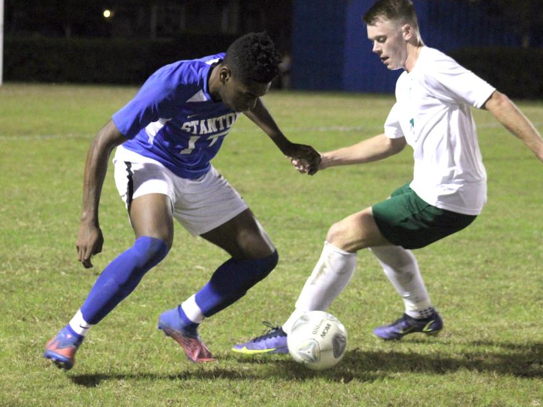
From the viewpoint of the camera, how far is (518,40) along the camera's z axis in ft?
222

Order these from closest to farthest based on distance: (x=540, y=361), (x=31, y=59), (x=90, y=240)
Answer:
(x=90, y=240), (x=540, y=361), (x=31, y=59)

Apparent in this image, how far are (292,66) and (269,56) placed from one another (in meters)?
58.2

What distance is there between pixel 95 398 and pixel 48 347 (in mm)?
469

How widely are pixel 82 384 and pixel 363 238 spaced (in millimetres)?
1690

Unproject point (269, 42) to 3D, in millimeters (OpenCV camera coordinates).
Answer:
(-7, -735, 7751)

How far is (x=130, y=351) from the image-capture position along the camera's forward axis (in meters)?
8.64

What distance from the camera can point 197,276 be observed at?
1185 cm

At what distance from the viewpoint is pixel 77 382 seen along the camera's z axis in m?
7.76

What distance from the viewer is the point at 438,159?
324 inches

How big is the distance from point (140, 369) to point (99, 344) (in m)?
0.71

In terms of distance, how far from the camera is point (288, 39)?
233 feet

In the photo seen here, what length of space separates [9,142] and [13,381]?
17954 millimetres

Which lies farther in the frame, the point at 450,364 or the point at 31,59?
the point at 31,59

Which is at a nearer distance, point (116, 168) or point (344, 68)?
point (116, 168)

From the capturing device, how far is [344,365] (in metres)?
8.49

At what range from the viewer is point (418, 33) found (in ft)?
28.2

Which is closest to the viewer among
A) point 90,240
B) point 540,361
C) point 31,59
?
point 90,240

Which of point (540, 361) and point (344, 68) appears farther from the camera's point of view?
point (344, 68)

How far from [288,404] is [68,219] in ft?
26.3

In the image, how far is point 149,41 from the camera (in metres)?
62.5

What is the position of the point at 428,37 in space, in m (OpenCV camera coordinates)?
(5.95, -6.27, 64.03)

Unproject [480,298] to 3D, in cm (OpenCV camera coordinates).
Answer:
(138, 63, 1114)
